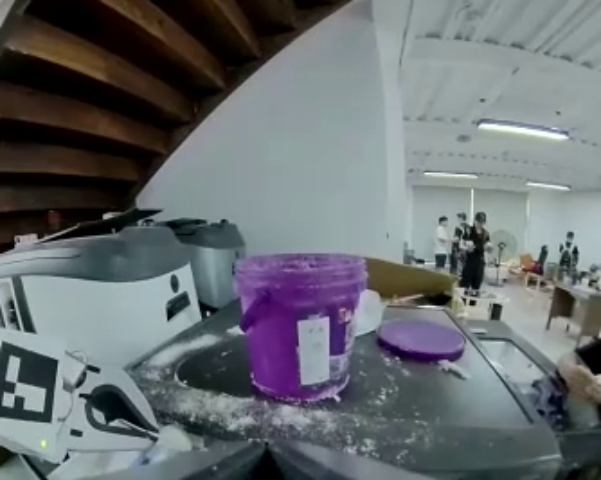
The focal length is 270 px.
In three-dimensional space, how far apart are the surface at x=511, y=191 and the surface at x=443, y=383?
roughly 664.9 cm
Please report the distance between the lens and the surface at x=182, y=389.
roughly 30.1 cm
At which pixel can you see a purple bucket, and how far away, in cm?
x=303, y=319, 27.6 cm
